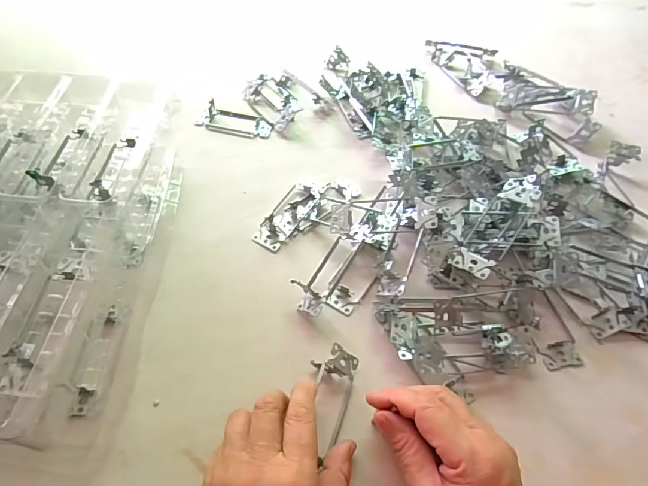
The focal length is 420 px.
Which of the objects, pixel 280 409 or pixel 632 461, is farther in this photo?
pixel 632 461

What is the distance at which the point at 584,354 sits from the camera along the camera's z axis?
401 millimetres

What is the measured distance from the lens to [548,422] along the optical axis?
1.206 feet

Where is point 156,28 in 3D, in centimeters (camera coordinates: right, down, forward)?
(-31.8, -40.6, 76.3)

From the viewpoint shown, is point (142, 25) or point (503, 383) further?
point (142, 25)

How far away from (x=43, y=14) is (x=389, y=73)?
65.5 cm

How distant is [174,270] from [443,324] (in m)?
0.27

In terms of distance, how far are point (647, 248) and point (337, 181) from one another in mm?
323

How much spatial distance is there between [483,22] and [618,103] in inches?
10.67

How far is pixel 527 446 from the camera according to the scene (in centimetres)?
35.6

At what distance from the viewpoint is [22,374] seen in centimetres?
26.2

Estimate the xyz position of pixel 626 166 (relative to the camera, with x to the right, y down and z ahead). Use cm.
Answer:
(34.9, -8.9, 52.4)

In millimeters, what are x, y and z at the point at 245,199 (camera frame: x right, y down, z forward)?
(-93, -52, 482)

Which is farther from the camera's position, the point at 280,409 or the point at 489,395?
the point at 489,395

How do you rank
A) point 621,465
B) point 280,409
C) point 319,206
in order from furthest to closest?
point 319,206, point 621,465, point 280,409

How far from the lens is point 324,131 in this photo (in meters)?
0.56

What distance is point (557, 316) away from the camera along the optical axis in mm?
419

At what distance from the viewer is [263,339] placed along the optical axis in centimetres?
39.0

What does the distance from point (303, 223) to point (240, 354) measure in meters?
0.16

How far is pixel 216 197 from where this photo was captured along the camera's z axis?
47.7 cm

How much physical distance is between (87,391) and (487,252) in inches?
15.20

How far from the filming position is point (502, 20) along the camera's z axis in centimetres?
75.0

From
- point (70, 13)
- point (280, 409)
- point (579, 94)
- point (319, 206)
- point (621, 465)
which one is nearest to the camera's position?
point (280, 409)
